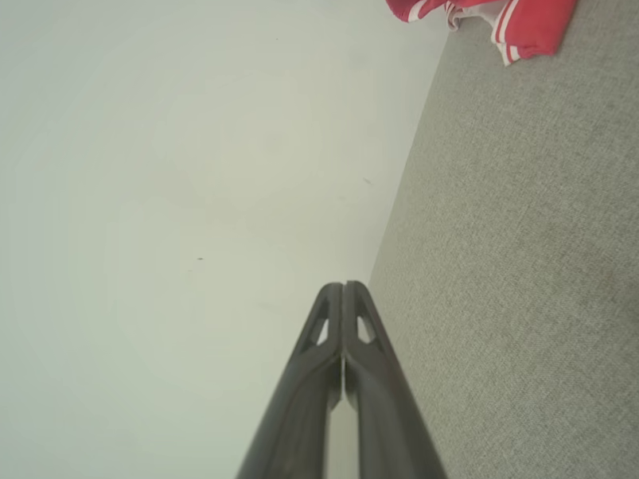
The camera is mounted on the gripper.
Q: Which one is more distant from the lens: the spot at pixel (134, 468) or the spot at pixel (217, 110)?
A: spot at pixel (134, 468)
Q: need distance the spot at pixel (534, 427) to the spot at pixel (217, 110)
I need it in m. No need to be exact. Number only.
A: 0.55
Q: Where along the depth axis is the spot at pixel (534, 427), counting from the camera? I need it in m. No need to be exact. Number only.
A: 0.17
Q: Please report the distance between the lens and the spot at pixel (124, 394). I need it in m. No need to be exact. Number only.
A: 0.80
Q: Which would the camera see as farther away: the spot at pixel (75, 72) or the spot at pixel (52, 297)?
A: spot at pixel (52, 297)
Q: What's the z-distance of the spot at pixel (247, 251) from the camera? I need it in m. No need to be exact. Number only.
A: 0.67
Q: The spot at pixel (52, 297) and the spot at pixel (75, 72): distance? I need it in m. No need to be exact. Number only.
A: 0.38
